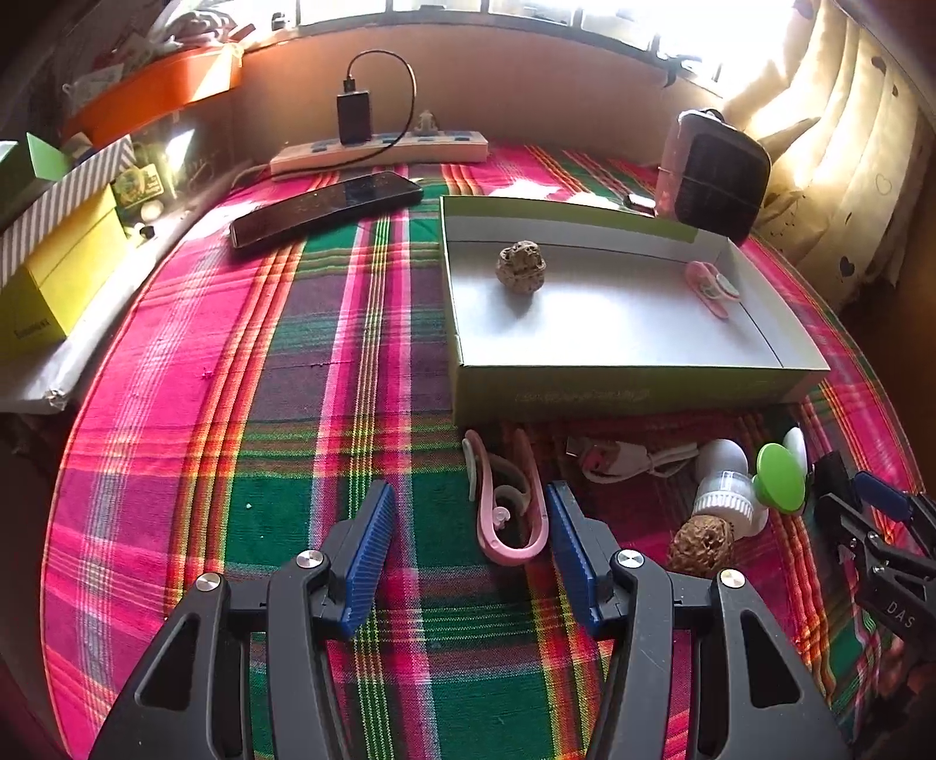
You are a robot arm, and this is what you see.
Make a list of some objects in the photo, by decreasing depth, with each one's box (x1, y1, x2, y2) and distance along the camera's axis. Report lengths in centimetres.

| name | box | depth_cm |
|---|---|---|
| white power strip | [270, 131, 488, 179] | 33.1 |
| black power adapter | [336, 77, 373, 146] | 29.3 |
| black speaker | [655, 110, 770, 244] | 22.7 |
| black smartphone | [230, 171, 423, 253] | 22.4 |
| pink plastic clip | [685, 261, 741, 320] | 20.8 |
| green cardboard box lid | [440, 196, 829, 426] | 18.7 |
| pink plastic clip | [463, 429, 549, 566] | 12.3 |

